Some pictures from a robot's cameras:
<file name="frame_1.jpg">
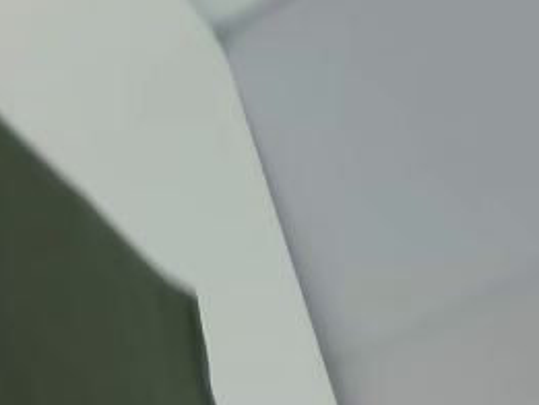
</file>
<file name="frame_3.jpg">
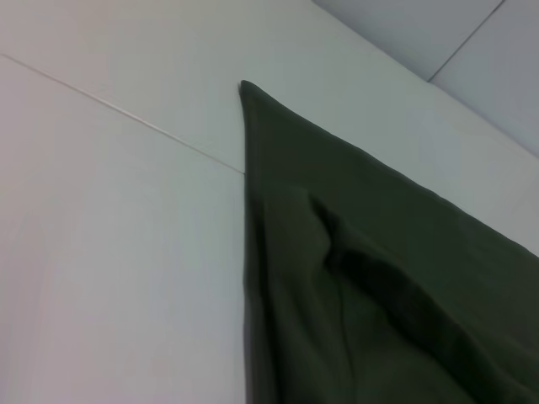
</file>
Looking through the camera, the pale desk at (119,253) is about 24.1 cm away.
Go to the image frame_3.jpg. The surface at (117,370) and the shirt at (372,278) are 20.5 cm apart.
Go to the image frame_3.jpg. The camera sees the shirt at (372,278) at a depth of 35.7 cm.
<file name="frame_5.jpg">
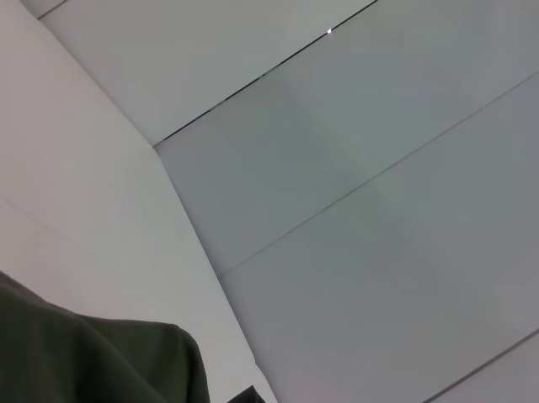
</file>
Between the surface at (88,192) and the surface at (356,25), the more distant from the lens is the surface at (356,25).
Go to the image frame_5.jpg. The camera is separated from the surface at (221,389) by 61.2 cm.
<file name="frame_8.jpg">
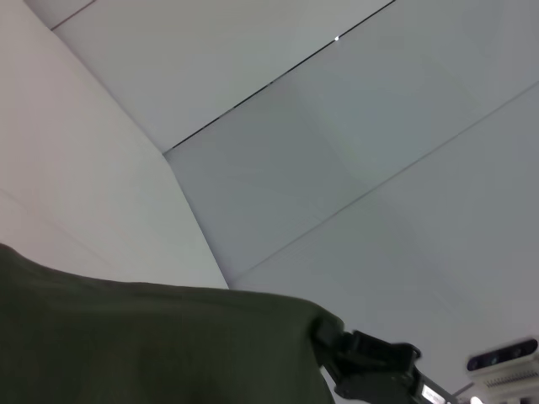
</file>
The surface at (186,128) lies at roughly 121.0 cm from the camera.
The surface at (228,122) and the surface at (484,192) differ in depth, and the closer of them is the surface at (484,192).
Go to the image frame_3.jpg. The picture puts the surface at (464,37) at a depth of 93.5 cm.
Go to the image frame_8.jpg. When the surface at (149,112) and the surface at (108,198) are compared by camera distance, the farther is the surface at (149,112).
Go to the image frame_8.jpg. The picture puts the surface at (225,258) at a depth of 103.3 cm.
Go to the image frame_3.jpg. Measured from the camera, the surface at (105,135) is 29.5 cm away.
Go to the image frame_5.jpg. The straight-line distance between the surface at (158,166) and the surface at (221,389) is 62.3 cm.
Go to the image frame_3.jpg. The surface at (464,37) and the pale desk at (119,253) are 88.0 cm apart.
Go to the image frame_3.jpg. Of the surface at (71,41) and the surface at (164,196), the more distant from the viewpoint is the surface at (71,41).
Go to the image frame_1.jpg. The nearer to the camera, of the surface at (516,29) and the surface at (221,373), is the surface at (221,373).
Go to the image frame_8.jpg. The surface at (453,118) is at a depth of 102.0 cm.
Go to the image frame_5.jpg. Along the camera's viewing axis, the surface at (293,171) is 105.3 cm out.
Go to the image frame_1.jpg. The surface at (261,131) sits 126.6 cm from the camera.
